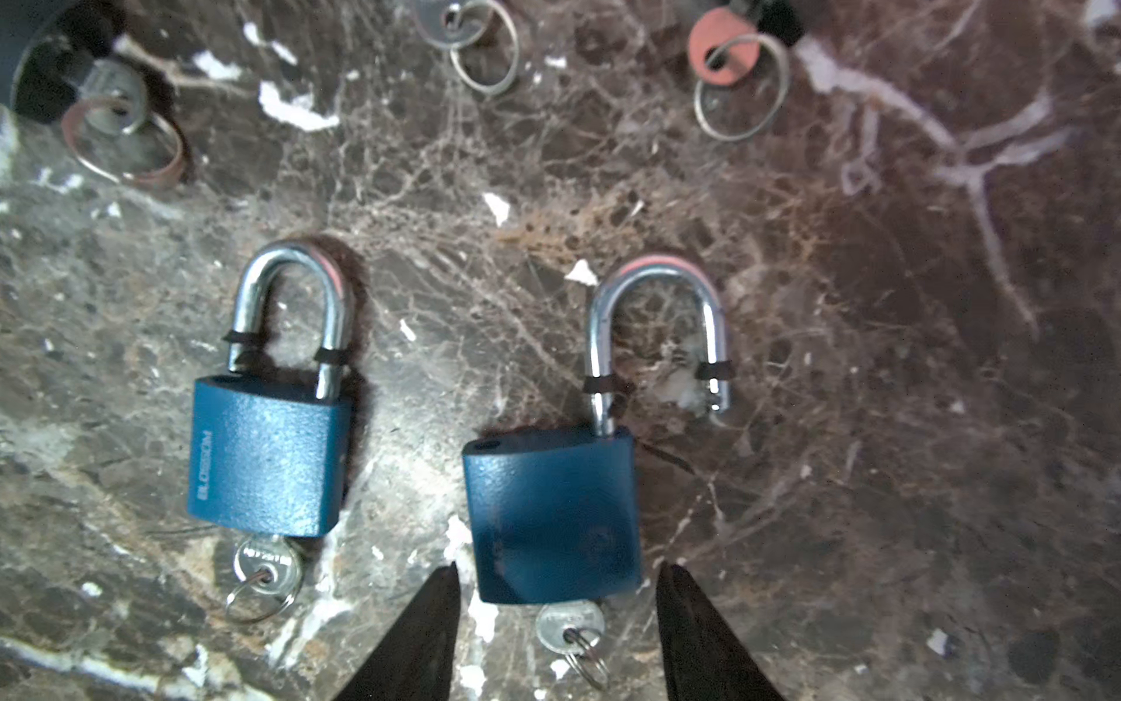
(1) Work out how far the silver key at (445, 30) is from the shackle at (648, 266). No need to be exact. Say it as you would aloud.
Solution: Seven centimetres.
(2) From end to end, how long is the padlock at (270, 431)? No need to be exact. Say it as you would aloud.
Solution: Seven centimetres.
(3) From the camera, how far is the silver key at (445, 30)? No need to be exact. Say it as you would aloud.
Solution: Ten centimetres.
